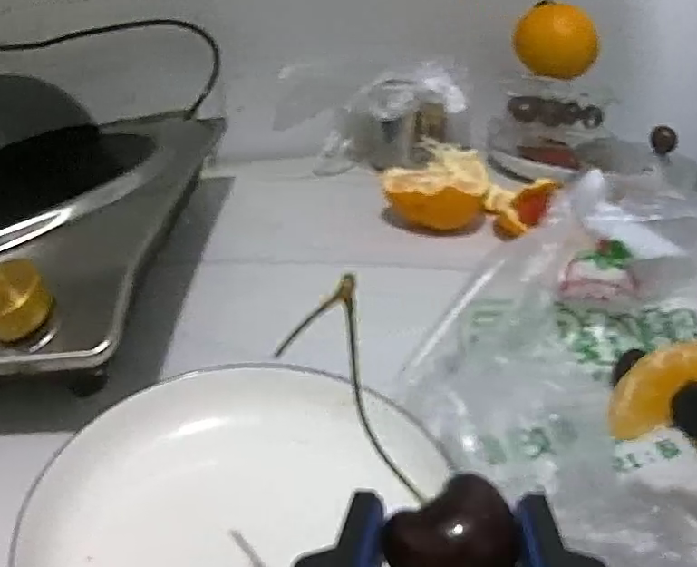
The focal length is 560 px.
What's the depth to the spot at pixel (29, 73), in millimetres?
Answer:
Roughly 585 mm
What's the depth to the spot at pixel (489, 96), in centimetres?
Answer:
Roughly 68.3 cm
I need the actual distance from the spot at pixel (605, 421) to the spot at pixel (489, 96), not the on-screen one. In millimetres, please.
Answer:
Roughly 524 mm
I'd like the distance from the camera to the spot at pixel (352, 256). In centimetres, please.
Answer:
Roughly 44.7 cm
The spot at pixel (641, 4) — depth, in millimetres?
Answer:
Roughly 643 mm
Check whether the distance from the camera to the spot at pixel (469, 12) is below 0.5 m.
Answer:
No
